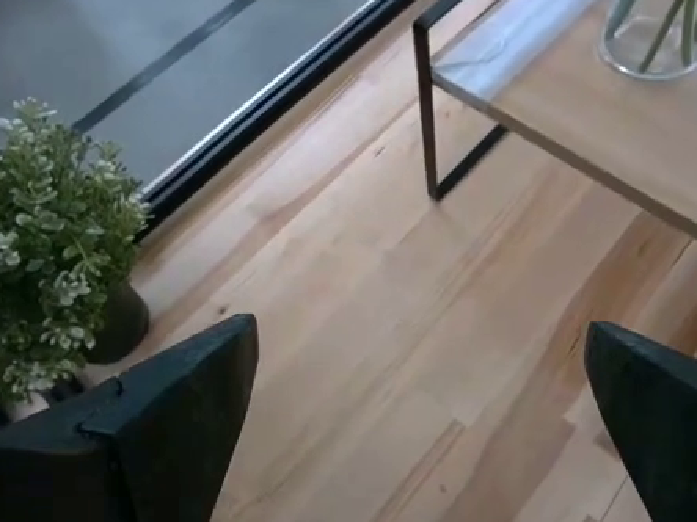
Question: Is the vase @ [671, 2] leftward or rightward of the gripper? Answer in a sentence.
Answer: I'm going with right.

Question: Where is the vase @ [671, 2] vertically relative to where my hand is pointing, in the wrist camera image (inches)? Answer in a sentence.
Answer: You need 3.5 inches up.

